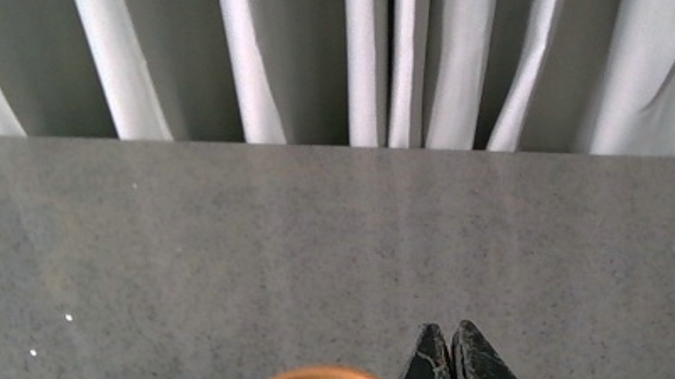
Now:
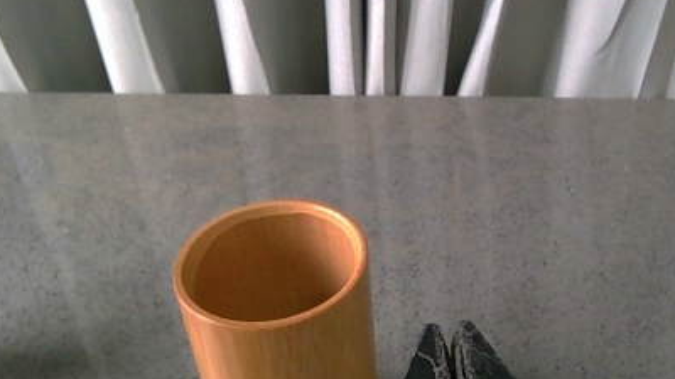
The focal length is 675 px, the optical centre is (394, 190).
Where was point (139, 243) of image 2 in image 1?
[149, 335]
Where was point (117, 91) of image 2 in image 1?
[122, 136]
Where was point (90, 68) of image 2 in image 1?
[93, 109]
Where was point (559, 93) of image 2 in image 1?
[596, 148]
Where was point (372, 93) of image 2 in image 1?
[396, 145]
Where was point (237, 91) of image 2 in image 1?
[251, 139]
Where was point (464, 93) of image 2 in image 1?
[495, 147]
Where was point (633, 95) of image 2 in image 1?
out of view
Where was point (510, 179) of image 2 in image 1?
[549, 259]
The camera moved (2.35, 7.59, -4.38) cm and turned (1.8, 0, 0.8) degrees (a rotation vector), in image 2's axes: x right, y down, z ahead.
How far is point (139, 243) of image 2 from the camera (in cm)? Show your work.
Same point in image 1: (149, 335)
Lens distortion: small
Without the rotation = (149, 335) rotated by (-1.8, 0, -0.8) degrees = (149, 361)
Parallax in y = 361 - 243 = 118 px
Pixels from centre = 361 - 190 = 171 px
Depth = (focal length · move down - pixels from centre · move ahead) / parallax = (675 · 7.59 - 171 · (-4.38)) / 118 = (5123.25 - (-748.98)) / 118 = 5872.23 / 118 = 49.8 cm
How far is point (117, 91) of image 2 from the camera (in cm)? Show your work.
Same point in image 1: (122, 136)
Lens distortion: small
Without the rotation = (122, 136) rotated by (-1.8, 0, -0.8) degrees = (122, 161)
Parallax in y = 161 - 91 = 70 px
Pixels from centre = 161 - 190 = -29 px
Depth = (focal length · move down - pixels from centre · move ahead) / parallax = (675 · 7.59 - (-29) · (-4.38)) / 70 = (5123.25 - 127.02) / 70 = 4996.23 / 70 = 71.4 cm
